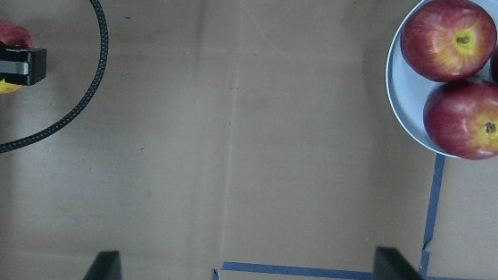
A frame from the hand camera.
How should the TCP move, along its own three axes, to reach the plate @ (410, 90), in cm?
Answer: 19.2 centimetres right, 5.0 centimetres up, 28.4 centimetres forward
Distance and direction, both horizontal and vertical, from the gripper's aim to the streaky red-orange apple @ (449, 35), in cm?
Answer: 19.4 centimetres right, 10.2 centimetres up
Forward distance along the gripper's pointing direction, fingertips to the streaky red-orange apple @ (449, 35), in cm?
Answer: 21.9 centimetres
